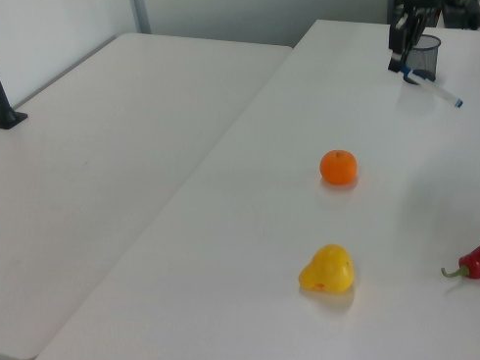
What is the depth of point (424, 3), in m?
1.02
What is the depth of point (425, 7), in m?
1.02
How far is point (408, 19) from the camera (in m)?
1.03
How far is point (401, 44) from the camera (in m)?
1.05
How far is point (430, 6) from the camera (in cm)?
102.4
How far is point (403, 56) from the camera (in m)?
1.09
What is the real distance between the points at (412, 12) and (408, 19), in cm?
1.4
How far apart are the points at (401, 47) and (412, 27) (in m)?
0.04
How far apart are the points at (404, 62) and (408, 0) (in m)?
0.13
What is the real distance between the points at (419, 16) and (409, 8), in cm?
4.7
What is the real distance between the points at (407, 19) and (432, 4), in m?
0.05
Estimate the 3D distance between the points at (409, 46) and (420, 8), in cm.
9.2
